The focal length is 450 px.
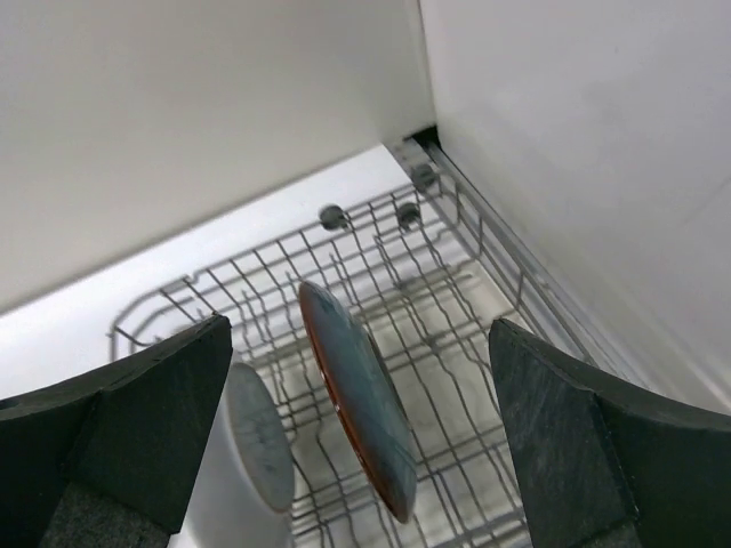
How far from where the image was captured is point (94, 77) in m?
0.553

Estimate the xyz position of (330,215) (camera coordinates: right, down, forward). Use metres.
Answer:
(-0.054, -0.067, 0.538)

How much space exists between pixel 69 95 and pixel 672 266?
69.8 centimetres

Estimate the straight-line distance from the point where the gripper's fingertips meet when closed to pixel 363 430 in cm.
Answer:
15.7

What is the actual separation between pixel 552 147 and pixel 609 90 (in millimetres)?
116

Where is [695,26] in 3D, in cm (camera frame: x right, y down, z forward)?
(19.7, -15.0, 27.3)

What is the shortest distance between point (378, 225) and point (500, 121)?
0.205m

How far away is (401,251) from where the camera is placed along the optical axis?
23.34 inches

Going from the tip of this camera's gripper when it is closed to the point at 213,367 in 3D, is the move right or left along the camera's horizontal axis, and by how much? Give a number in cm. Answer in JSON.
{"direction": "left", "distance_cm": 4.3}

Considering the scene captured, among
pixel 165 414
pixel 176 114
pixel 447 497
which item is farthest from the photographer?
pixel 176 114

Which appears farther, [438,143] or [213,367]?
[438,143]

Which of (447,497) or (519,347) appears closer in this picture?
(519,347)

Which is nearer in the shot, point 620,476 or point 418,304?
point 620,476

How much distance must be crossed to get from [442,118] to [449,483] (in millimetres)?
576

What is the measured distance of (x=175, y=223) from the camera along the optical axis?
0.757m

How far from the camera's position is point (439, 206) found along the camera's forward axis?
0.576m

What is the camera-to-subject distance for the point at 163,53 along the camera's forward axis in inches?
22.18

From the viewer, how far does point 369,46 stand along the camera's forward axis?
661 millimetres

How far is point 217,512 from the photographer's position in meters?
0.280

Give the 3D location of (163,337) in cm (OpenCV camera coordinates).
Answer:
(-30.8, 9.7, 64.9)

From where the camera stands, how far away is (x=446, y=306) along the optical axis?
534 mm

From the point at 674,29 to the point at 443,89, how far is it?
44.0 cm

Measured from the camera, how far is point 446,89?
2.255ft

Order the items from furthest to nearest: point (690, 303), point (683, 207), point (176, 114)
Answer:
1. point (176, 114)
2. point (690, 303)
3. point (683, 207)

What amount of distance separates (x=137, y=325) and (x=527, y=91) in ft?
2.036

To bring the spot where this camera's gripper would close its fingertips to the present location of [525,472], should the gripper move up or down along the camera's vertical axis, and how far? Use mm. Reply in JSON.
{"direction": "down", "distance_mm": 32}

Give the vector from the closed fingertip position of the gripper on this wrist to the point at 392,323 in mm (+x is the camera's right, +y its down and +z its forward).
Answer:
(26, 44, 386)
